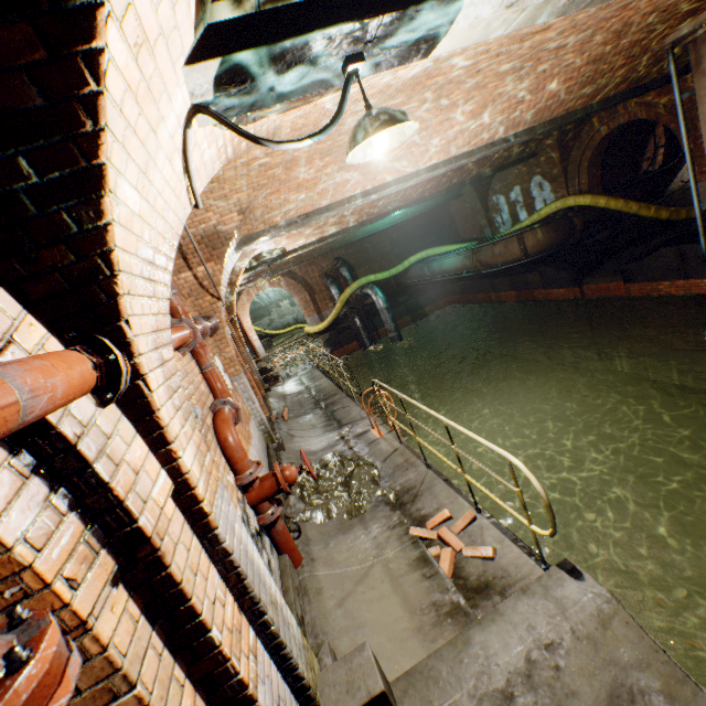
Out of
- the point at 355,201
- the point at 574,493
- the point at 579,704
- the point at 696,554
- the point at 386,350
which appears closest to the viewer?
the point at 579,704

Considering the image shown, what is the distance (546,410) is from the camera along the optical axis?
1434 cm

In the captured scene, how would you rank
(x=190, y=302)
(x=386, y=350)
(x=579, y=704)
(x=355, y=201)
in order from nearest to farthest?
(x=579, y=704)
(x=190, y=302)
(x=355, y=201)
(x=386, y=350)

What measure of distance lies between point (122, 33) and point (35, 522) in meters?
1.59

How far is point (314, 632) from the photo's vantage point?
306 centimetres

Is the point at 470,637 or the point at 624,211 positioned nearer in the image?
the point at 470,637

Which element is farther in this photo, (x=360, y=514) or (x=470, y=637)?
(x=360, y=514)

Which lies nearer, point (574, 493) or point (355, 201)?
point (355, 201)

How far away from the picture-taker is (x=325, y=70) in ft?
6.86

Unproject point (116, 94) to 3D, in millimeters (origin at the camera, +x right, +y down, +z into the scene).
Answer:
(-805, -880, 1200)

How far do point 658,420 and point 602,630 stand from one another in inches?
463

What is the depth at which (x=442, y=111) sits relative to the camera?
210 inches

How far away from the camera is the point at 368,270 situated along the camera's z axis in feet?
73.8

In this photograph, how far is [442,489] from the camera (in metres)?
4.80

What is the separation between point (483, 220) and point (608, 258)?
734 centimetres

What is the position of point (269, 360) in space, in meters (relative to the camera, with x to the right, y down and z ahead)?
(-5.04, 0.43, 21.38)

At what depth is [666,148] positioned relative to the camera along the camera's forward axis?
46.9 ft

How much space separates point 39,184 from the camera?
1.20 metres

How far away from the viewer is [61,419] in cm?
125

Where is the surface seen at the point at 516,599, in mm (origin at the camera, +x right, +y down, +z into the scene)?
(1318, 1983, 2840)

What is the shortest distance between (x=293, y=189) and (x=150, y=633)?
221 inches

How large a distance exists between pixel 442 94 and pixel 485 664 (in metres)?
6.04

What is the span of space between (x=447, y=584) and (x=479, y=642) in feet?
2.37
